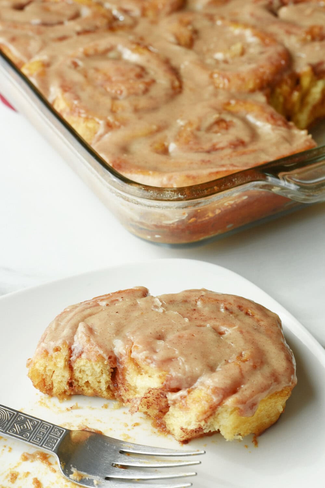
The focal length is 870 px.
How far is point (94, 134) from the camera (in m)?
0.41
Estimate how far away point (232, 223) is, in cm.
39.3
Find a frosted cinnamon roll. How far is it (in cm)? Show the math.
Position in the image: (171, 359)
Endpoints: (39, 343), (294, 376)
Span in pixels = √((294 − 39)² + (376 − 343)²) = 257 px
Actual span ≈ 9.3 cm
Depth = focal length × actual span / span in pixels = 870 × 9.3 / 257 = 31.5 cm
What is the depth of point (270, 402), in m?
0.31
